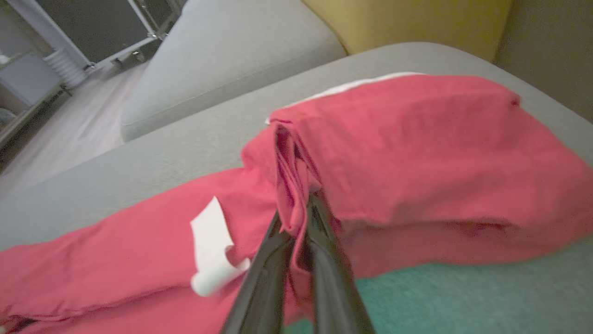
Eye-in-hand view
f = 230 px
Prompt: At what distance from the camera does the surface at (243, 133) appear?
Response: 25.3cm, roughly.

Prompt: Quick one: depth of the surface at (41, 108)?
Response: It's roughly 220.8cm from the lens.

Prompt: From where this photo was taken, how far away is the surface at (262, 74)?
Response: That's 46.3cm.

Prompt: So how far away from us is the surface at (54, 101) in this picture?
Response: Around 235.1cm.

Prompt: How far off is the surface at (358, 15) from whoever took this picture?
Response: Its depth is about 42.8cm.

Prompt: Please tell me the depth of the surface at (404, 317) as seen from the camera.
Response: 11.9cm, roughly.

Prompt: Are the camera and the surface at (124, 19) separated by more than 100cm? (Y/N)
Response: Y

